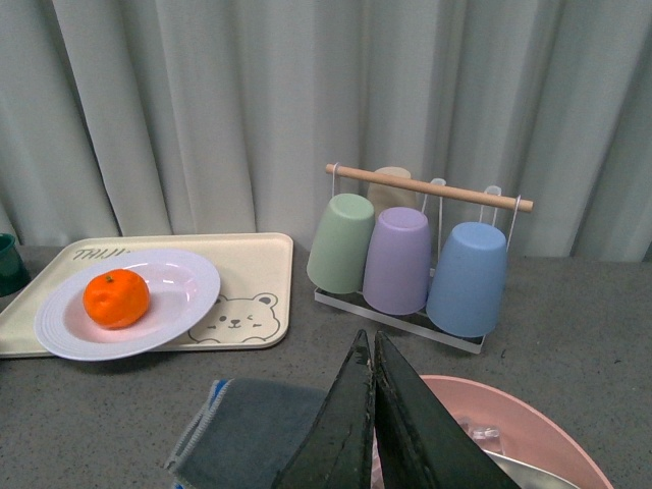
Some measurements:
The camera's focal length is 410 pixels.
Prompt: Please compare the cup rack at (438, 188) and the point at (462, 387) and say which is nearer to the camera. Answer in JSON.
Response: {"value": "point at (462, 387)"}

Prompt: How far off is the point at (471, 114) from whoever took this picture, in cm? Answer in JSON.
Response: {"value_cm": 59.4}

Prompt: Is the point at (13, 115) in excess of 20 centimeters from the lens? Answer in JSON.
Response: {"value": true}

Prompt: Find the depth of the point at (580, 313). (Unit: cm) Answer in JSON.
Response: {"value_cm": 53.5}

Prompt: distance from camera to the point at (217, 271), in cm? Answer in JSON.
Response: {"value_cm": 55.9}

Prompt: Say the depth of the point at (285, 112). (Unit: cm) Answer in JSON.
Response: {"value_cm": 56.7}

